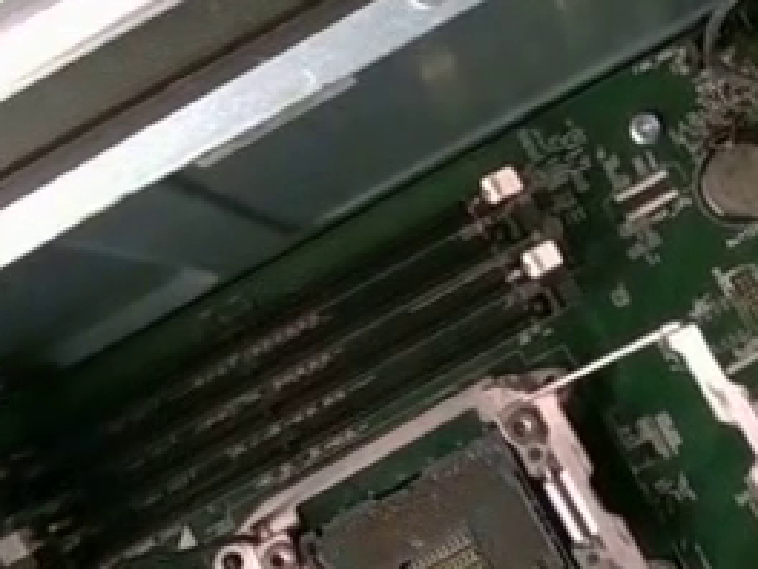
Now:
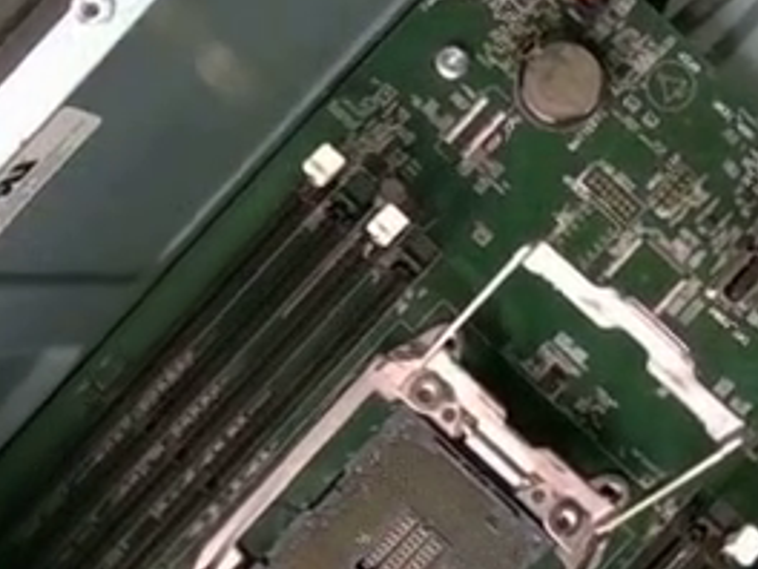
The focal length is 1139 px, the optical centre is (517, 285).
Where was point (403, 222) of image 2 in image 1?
[557, 261]
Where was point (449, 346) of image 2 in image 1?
[560, 390]
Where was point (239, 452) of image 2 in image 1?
[329, 423]
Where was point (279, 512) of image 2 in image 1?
[346, 492]
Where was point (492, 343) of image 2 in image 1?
[596, 401]
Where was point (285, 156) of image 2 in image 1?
[463, 165]
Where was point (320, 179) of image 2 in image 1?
[493, 197]
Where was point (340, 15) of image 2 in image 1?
[568, 55]
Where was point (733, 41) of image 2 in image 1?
out of view
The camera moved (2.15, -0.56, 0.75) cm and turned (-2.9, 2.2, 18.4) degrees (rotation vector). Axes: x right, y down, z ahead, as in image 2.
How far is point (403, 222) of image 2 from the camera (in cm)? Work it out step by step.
In image 1: (557, 261)
Lens distortion: small
Corrected for the turn = (557, 261) rotated by (2.9, -2.2, -18.4) degrees = (495, 200)
Parallax in x = 495 - 403 = 92 px
Pixels from centre = 495 - 517 = -22 px
Depth = (focal length * move right - pixels from centre * move ahead) / parallax = (1139 * 2.15 - (-22) * 0.75) / 92 = (2448.85 - (-16.5)) / 92 = 2465.35 / 92 = 26.8 cm
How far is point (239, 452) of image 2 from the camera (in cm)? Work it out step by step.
In image 1: (329, 423)
Lens distortion: small
Corrected for the turn = (329, 423) rotated by (2.9, -2.2, -18.4) degrees = (330, 426)
Parallax in x = 330 - 239 = 91 px
Pixels from centre = 330 - 517 = -187 px
Depth = (focal length * move right - pixels from centre * move ahead) / parallax = (1139 * 2.15 - (-187) * 0.75) / 91 = (2448.85 - (-140.25)) / 91 = 2589.1 / 91 = 28.5 cm
